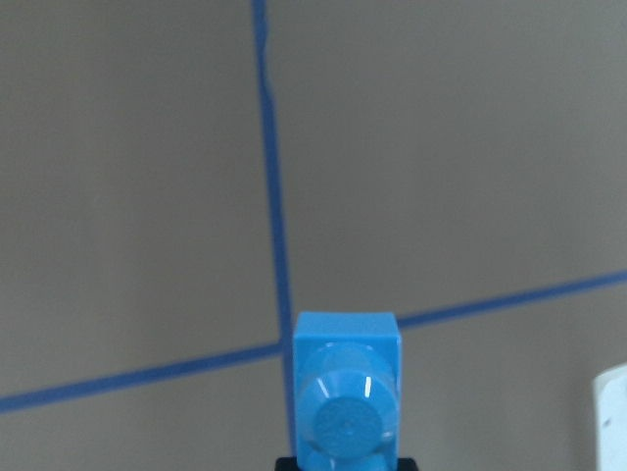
From the look of it, the surface at <314, 142> is 30.7 cm from the camera.
From the viewpoint of this photo, the surface at <193, 183> is 28.9 cm away.
The surface at <348, 450> has a depth from the camera of 12.5 cm.
Depth-wise, of the surface at <225, 33> and the surface at <465, 331>, the nearer is the surface at <225, 33>.
Of the two, the surface at <599, 322> and the surface at <21, 178>, the farther is the surface at <599, 322>.
The direct distance between the surface at <599, 322> and the surface at <348, 450> works out to 36.2 cm.
As the crow flies, the surface at <225, 33> to the surface at <193, 183> is 9.5 cm.
